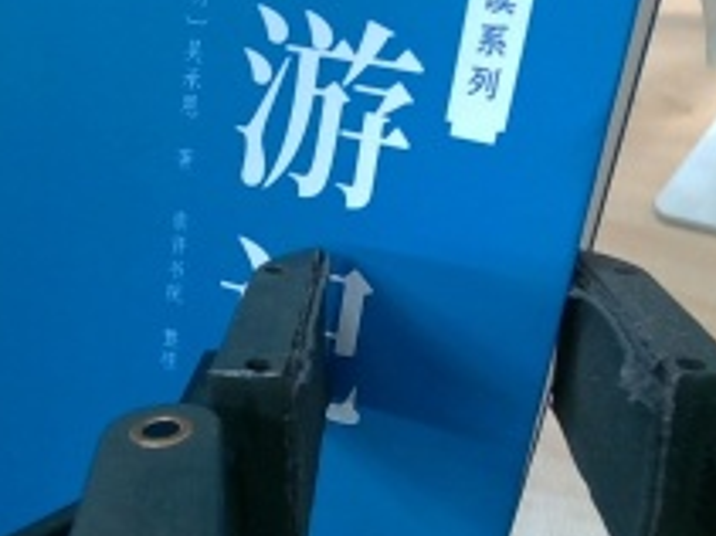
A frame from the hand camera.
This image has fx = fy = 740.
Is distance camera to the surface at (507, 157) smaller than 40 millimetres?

no

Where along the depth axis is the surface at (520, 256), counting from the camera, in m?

about 0.089 metres

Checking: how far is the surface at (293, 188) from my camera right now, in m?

about 0.098 metres

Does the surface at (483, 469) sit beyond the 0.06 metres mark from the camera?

yes

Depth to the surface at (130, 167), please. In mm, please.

about 107 millimetres

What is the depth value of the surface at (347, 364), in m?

about 0.101 metres

